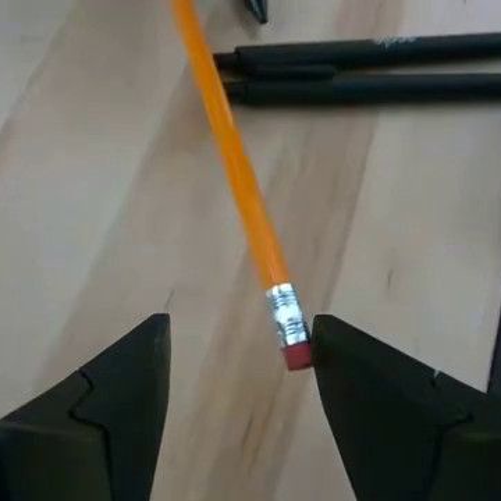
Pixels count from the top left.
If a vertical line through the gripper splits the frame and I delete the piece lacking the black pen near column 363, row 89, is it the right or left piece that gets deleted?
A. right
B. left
B. left

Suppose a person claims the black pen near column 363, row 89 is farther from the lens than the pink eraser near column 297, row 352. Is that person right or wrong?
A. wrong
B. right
B. right

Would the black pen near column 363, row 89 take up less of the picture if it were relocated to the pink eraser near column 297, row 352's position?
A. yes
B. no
B. no

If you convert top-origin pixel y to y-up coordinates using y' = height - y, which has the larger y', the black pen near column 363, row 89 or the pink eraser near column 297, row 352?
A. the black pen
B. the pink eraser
A. the black pen

